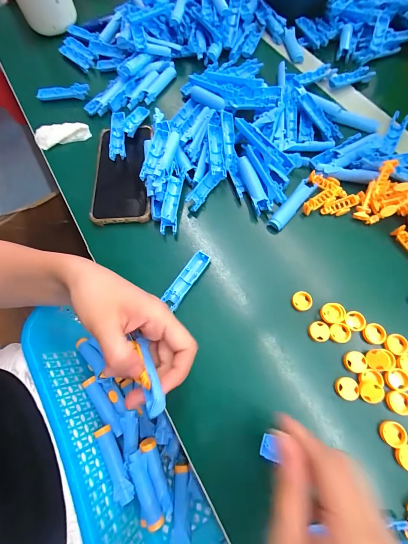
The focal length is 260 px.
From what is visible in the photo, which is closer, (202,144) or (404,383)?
(404,383)

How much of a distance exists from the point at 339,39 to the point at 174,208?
431 mm

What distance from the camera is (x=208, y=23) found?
420 millimetres

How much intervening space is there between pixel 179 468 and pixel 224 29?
633 mm

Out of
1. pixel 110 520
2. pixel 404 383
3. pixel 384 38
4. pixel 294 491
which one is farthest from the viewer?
pixel 384 38

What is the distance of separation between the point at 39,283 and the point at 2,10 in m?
0.625

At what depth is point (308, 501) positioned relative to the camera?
0.136 meters

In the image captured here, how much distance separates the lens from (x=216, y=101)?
1.195ft

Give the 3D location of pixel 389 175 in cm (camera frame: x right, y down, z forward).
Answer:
(21.4, -11.2, 30.4)

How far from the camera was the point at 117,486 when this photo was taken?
29.1 centimetres

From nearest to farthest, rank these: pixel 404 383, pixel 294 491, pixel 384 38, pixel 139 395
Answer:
1. pixel 294 491
2. pixel 139 395
3. pixel 404 383
4. pixel 384 38

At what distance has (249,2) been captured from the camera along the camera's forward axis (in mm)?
458

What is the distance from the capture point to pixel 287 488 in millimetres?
147

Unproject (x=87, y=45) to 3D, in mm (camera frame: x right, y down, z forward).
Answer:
(-203, -394, 457)

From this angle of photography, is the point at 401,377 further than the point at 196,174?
No

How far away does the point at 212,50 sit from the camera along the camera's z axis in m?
0.422

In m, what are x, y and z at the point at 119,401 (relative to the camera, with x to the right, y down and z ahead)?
(-0.113, 0.175, 0.353)

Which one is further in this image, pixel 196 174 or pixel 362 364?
pixel 196 174

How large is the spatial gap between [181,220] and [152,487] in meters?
0.313

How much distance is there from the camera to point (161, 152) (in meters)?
0.322

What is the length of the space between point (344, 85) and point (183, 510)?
24.12 inches

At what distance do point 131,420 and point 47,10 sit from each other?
2.180 ft

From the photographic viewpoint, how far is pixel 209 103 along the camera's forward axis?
0.374m
